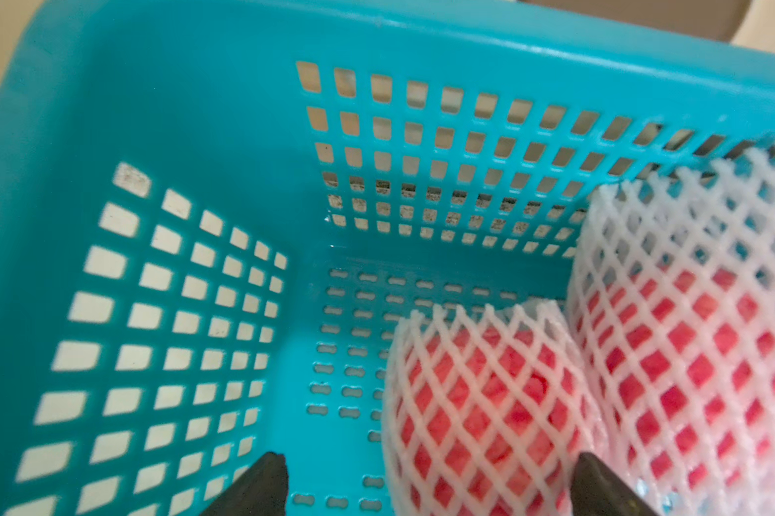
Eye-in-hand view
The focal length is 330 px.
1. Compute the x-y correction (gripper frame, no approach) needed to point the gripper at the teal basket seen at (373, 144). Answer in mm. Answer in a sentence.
The in-plane displacement from the gripper axis to the teal basket seen at (373, 144) amounts to 20 mm to the left and 75 mm up.
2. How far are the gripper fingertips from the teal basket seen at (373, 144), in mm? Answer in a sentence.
The teal basket lies roughly 101 mm from the fingertips.
